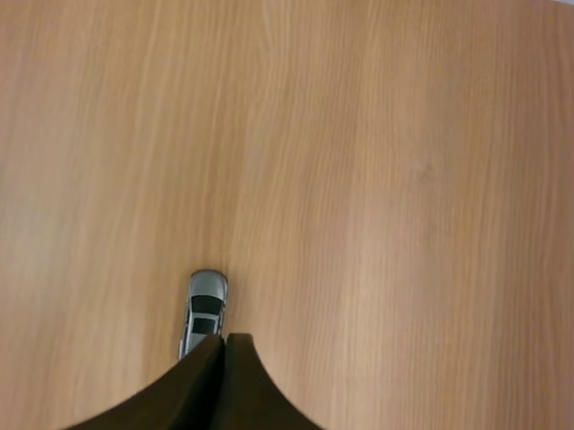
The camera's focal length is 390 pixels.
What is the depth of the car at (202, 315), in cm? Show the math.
Actual size ≈ 2.5 cm
Edge pixels: (185, 313), (223, 318)
Size in pixels = √((223 − 185)² + (318 − 313)²) = 38 px
Distance from the camera = focal length × actual size ÷ size in pixels = 390 × 2.5 ÷ 38 = 25.7 cm
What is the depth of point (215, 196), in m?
0.28
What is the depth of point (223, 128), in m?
0.29
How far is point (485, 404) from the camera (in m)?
0.30
